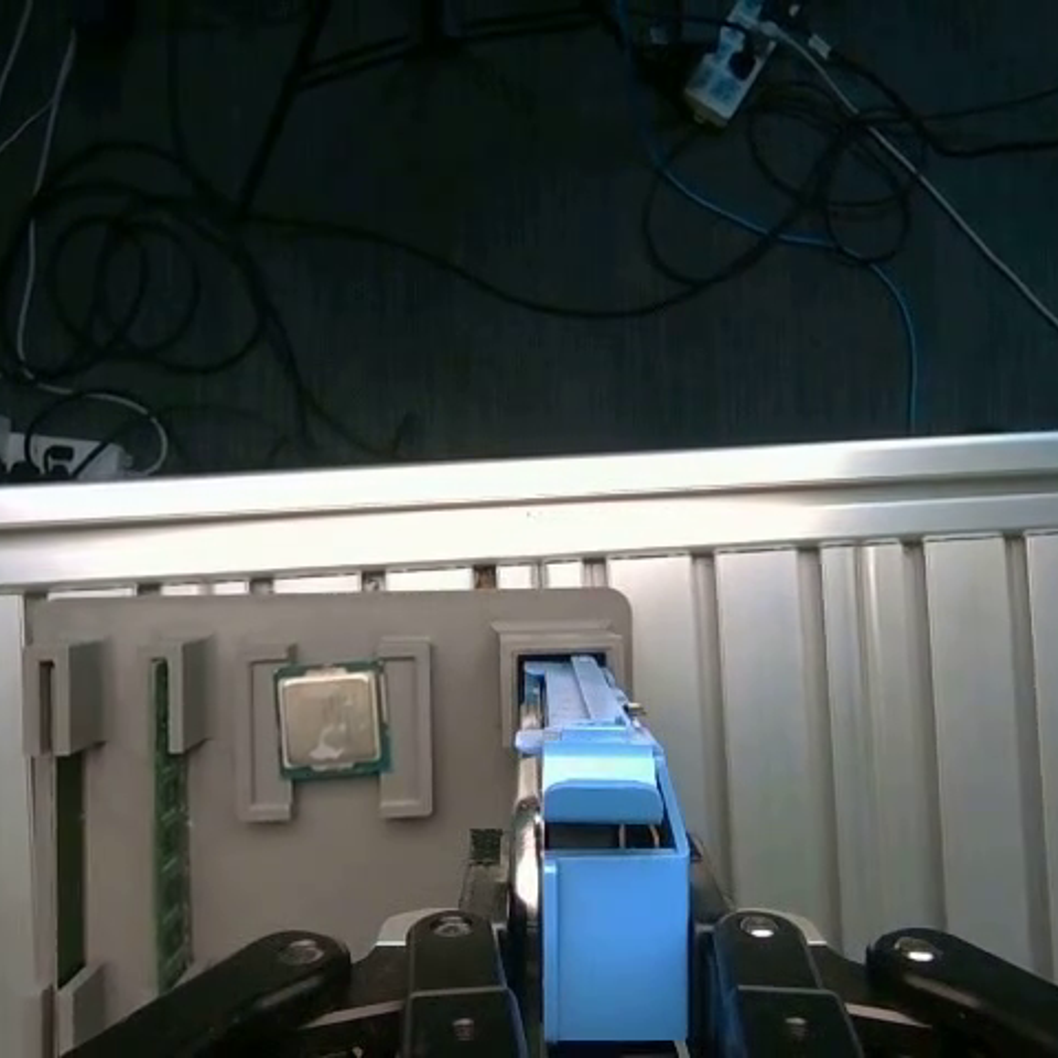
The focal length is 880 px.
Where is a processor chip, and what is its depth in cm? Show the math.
Position in the image: (327, 704)
Edges: (327, 666), (334, 776)
Apparent span = √((334 − 327)² + (776 − 666)²) = 110 px
Actual span ≈ 3.7 cm
Depth = focal length × actual span / apparent span = 880 × 3.7 / 110 = 29.6 cm
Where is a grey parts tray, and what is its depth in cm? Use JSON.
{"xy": [150, 693], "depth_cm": 27.6}
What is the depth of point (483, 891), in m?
0.13
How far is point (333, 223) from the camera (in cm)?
114.7
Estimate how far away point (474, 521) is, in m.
0.32
